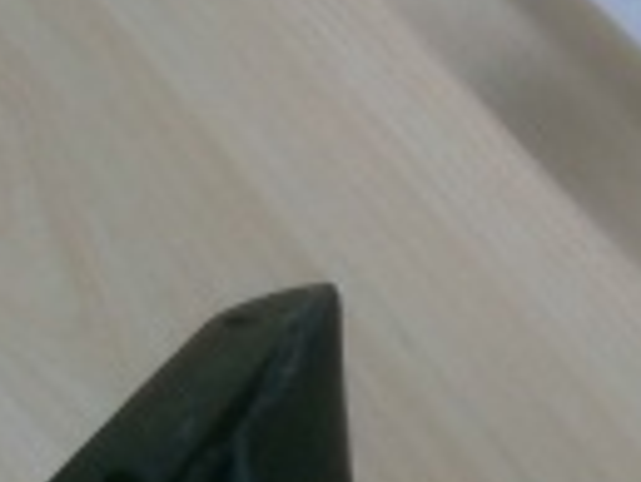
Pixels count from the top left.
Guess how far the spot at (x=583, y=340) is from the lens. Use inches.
8.4
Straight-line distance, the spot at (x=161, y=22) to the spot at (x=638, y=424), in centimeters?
14.0
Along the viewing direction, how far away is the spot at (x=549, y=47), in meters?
0.233
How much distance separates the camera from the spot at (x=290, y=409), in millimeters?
89
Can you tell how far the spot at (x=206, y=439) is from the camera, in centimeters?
7.7
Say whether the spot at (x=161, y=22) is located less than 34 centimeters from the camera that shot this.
yes
